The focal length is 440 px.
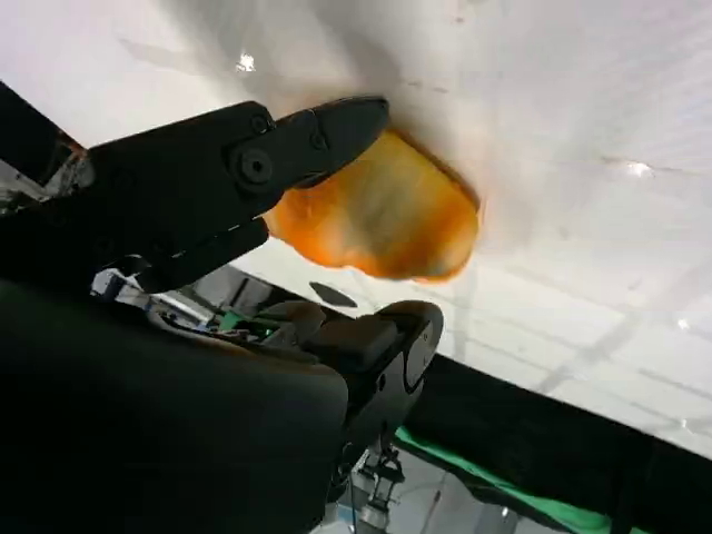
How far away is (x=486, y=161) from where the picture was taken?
0.152 m

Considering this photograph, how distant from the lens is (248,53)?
0.160 m

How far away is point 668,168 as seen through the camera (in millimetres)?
118

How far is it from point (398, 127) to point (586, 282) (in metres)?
0.113

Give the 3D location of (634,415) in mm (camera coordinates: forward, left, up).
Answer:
(372, -240, -125)

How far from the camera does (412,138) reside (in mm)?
159

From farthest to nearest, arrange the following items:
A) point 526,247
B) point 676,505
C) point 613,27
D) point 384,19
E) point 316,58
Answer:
point 676,505 → point 526,247 → point 316,58 → point 384,19 → point 613,27

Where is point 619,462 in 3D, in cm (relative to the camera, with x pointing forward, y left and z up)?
(66.9, -40.7, -29.7)

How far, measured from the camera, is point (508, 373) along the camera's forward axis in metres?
0.454

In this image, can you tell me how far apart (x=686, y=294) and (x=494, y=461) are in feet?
2.109

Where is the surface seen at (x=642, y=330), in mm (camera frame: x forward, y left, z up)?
(215, -143, -30)

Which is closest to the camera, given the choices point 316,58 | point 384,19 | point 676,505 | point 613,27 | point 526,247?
point 613,27

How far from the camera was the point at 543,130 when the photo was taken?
0.413ft

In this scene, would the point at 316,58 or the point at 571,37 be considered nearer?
the point at 571,37

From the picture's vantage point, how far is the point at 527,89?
0.115 meters

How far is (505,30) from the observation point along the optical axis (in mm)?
102

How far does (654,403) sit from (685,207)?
0.248m

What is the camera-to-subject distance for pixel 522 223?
0.580 feet

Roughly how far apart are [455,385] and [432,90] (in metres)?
0.715

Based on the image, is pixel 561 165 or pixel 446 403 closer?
pixel 561 165

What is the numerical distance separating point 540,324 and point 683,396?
10.2 centimetres

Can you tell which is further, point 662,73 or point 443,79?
point 443,79
